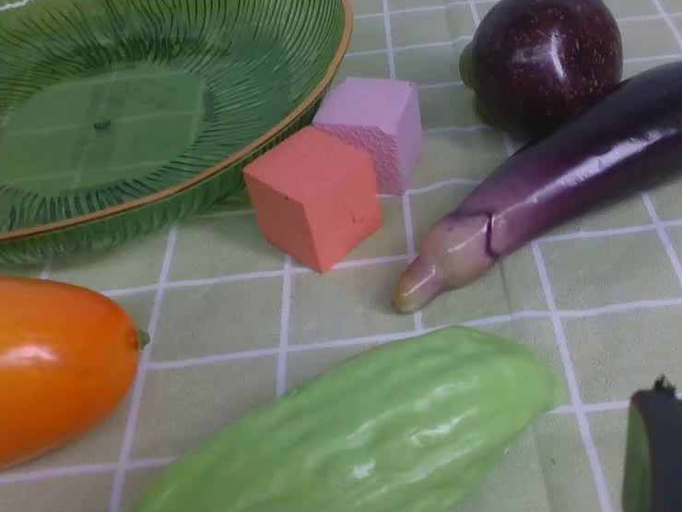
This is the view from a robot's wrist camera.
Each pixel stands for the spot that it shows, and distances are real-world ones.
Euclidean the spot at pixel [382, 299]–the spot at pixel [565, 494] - 9.9 centimeters.
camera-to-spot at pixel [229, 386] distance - 28.5 centimeters.
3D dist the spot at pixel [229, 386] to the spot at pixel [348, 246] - 7.2 centimeters.
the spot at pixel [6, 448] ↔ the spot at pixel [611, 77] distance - 25.2 centimeters.
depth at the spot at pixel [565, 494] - 23.5 centimeters.
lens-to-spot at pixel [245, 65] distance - 43.6 centimeters.
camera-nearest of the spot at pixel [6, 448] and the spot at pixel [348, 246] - The spot at pixel [6, 448].
